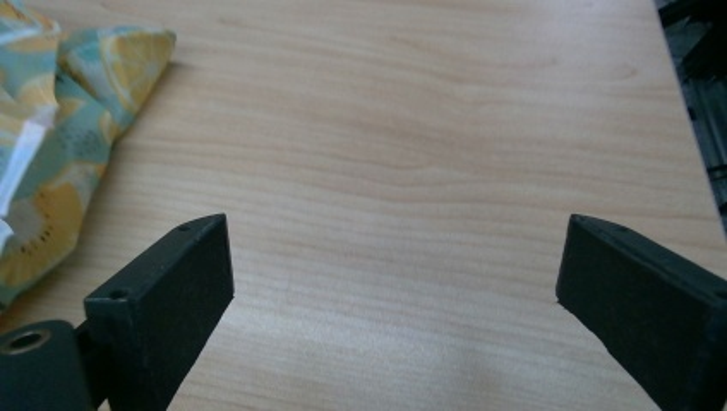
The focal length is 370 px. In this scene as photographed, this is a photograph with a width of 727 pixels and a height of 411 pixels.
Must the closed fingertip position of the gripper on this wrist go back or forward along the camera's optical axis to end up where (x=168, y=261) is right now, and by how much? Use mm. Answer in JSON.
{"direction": "back", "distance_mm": 45}

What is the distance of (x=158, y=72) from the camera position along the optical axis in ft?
0.683

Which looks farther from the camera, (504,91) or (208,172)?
(504,91)

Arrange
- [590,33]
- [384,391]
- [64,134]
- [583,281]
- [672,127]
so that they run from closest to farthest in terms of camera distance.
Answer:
[583,281] < [384,391] < [64,134] < [672,127] < [590,33]

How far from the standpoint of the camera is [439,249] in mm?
157

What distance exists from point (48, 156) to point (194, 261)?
121 mm

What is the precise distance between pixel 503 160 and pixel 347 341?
0.365 feet

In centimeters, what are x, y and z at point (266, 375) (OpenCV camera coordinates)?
(-3.4, 6.1, 13.2)

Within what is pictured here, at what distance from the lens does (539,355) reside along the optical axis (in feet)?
0.439

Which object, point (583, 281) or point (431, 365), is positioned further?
point (431, 365)

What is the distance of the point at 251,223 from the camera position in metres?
0.165

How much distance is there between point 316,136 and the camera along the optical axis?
19.0 centimetres

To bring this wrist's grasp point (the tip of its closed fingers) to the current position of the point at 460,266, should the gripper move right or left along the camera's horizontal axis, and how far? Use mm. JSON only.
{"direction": "right", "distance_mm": 31}

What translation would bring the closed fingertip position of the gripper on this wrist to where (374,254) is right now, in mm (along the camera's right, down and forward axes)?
(-4, 14, 44)

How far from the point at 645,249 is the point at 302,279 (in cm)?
11.4

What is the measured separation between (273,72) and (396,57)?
73mm

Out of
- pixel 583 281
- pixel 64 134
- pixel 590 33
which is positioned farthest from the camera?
pixel 590 33

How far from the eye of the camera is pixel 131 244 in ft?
0.530

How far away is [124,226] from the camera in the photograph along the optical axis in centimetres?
16.6

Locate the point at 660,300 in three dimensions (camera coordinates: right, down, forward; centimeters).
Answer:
(5.2, 1.7, 6.4)

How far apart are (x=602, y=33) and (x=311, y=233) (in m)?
0.218

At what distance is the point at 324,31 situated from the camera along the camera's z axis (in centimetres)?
23.5

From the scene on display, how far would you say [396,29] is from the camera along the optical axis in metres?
0.234

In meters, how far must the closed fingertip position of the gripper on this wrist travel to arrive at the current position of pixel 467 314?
0.056

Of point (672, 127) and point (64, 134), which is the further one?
point (672, 127)

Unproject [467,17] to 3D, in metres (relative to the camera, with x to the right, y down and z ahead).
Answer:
(0.067, -0.121, 0.240)

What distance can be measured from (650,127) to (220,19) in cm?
26.1
